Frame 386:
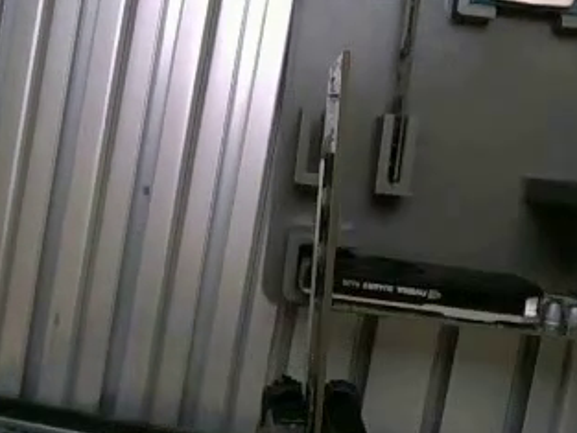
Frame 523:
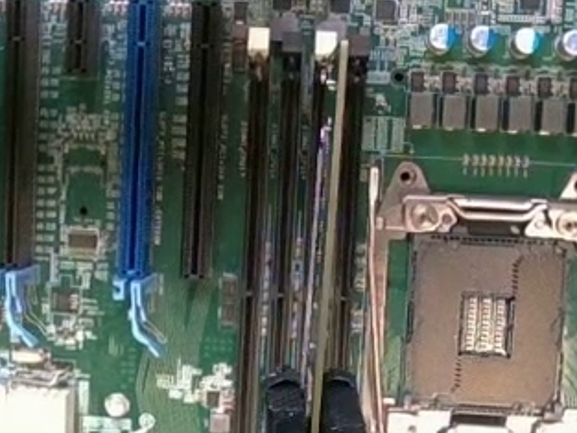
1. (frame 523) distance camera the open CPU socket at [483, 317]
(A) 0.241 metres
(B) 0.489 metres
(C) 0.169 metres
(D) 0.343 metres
A
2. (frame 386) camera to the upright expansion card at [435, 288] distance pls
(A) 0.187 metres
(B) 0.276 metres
B
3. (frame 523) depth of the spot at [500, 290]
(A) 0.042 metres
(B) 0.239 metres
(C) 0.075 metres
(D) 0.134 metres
B
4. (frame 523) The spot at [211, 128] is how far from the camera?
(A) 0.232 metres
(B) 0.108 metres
A
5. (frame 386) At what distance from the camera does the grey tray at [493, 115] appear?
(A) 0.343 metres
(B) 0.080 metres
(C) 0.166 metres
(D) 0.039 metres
A
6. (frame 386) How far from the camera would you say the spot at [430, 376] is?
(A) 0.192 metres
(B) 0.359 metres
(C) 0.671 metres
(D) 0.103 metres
B
